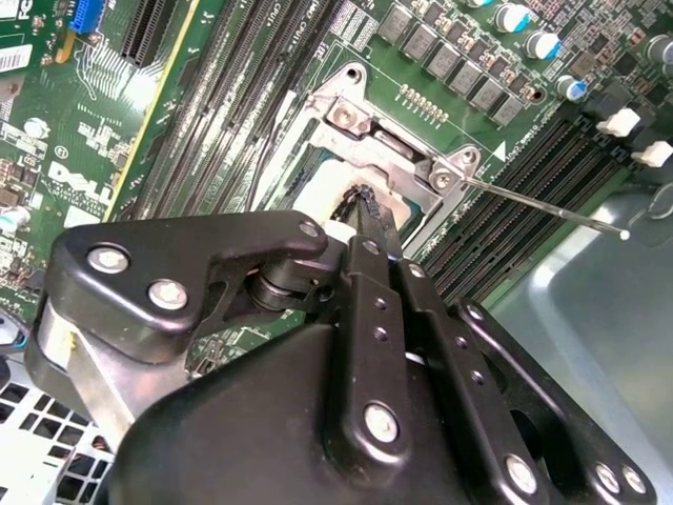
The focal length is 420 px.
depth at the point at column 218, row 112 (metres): 0.157
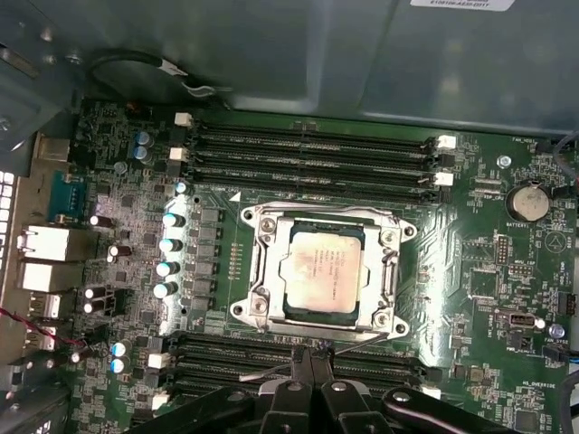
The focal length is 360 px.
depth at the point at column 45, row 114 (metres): 0.168
